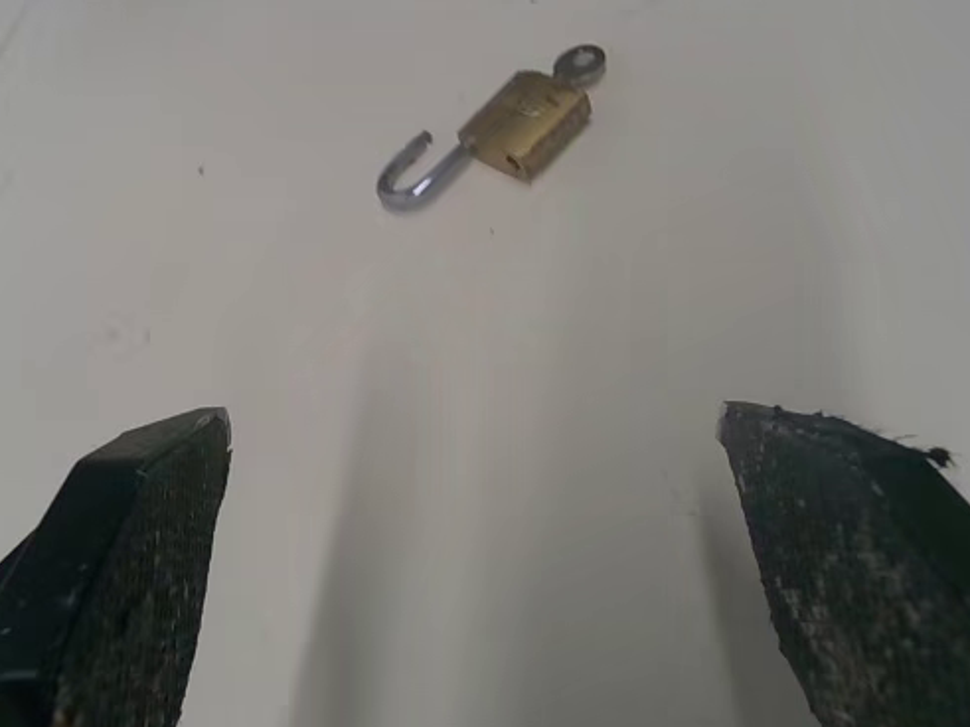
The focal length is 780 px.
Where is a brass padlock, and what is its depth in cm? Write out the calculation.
Pixel: (540, 111)
Edges: (391, 210), (597, 80)
Size in the image = sqrt((597 - 391)^2 + (210 - 80)^2) = 244 px
True size ≈ 5.9 cm
Depth = focal length * true size / size in the image = 780 * 5.9 / 244 = 18.9 cm
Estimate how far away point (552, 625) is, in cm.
13.1
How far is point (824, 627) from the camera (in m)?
0.078
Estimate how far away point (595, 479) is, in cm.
14.0
